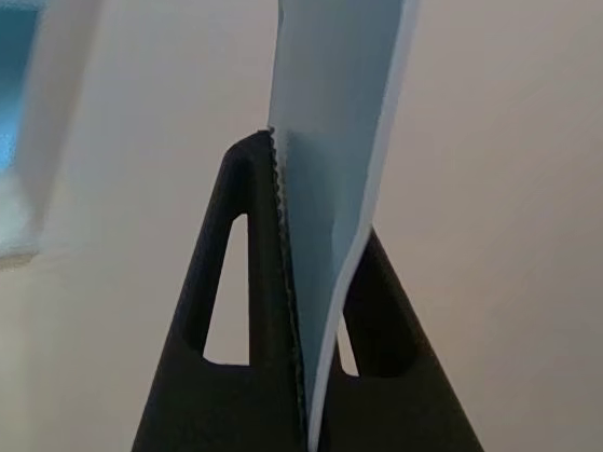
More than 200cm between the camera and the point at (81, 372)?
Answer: No.
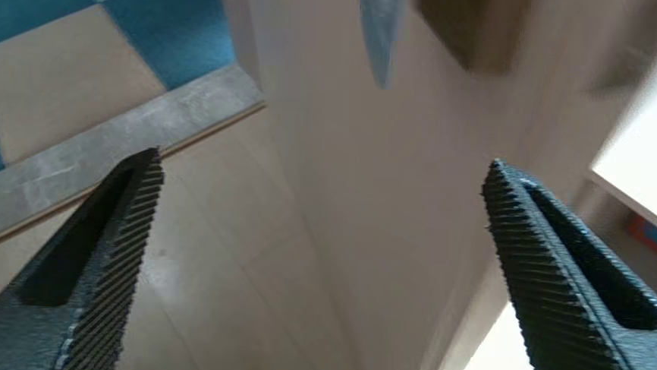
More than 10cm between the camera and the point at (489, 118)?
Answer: Yes.
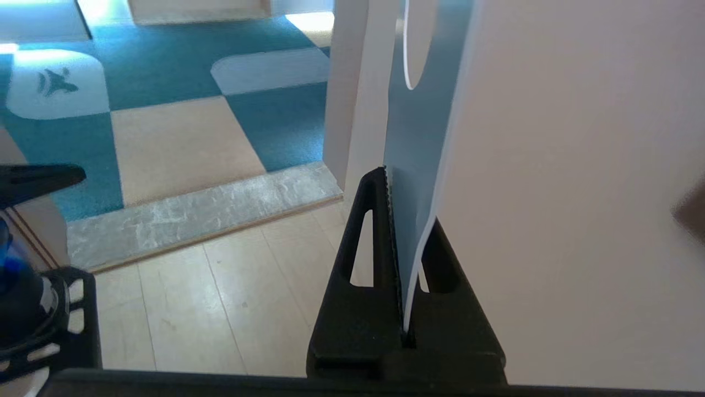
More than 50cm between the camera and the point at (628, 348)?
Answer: No.
